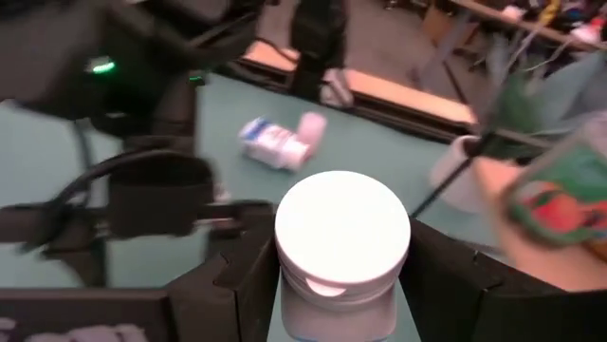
**what is distance between the white-capped bottle at pixel (340,249) and the spot at (118,50)
A. 151mm B. 1429mm C. 676mm D. 319mm**
A

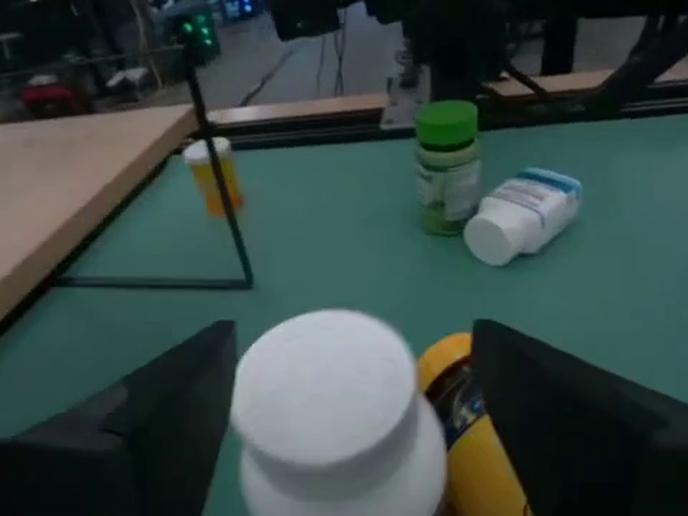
**what is distance between the spot at (16,248) and the upright white-capped bottle at pixel (328,394)
A. 70mm B. 143mm**
B

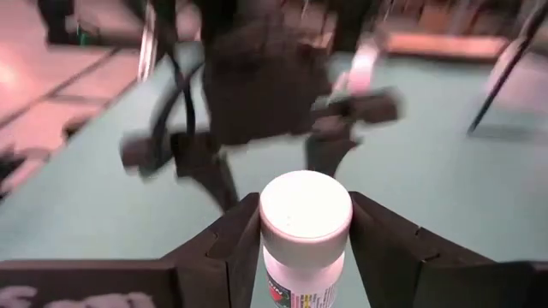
**what is distance between the spot at (66,76) and the white-capped medicine bottle at pixel (306,210)
A. 2909mm B. 1983mm**
A

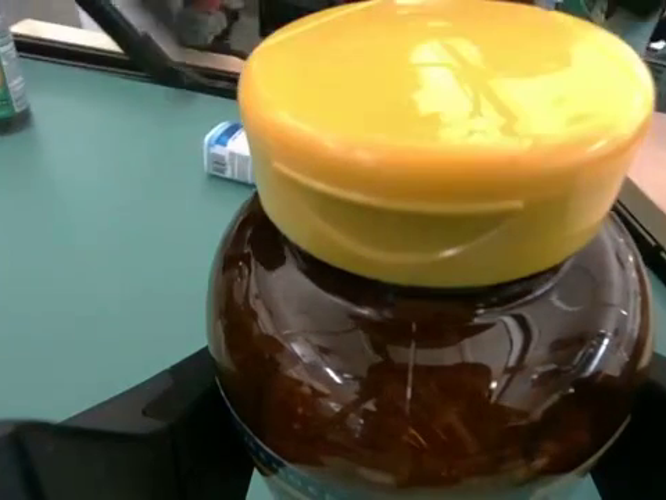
**what is distance between the yellow-capped amber bottle at pixel (433,279) and the spot at (519,400)
[mm]**
20mm

